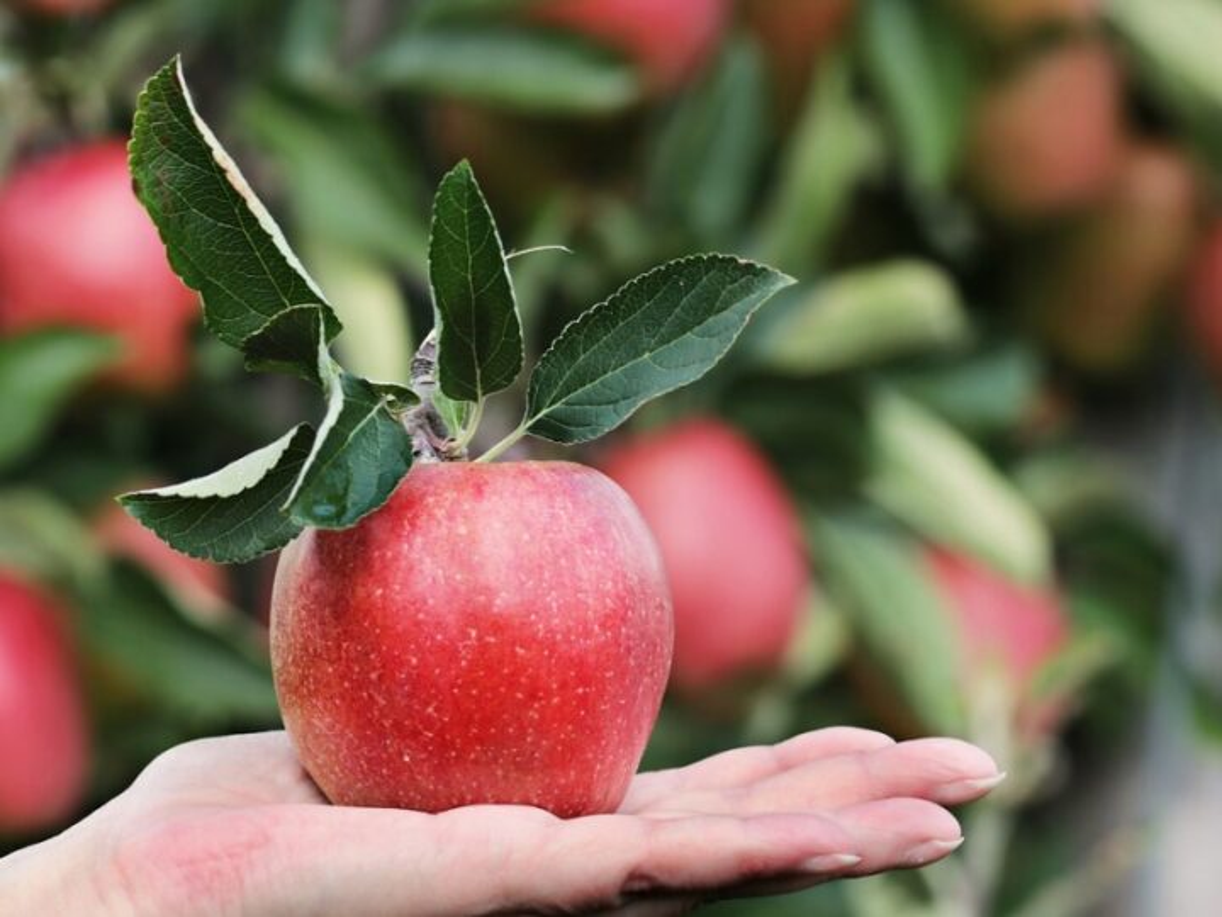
Between the blurred apple in background @ (718,545) and the red apple @ (476,642), which is further from where the shot was taken? Return JSON. Answer: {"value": "blurred apple in background"}
Would you mind estimating how wide the apple with leaves @ (428,530) is? [meters] Return JSON. Answer: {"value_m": 0.120}
Please, the length of the blurred apple in background @ (718,545)? [meters] Return JSON. Answer: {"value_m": 0.075}
What width must the gripper clear to close on the red apple @ (476,642)? [meters] Return JSON. Answer: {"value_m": 0.073}
Quick one: depth of the apple with leaves @ (428,530)? [meters] Return JSON. Answer: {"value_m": 0.590}
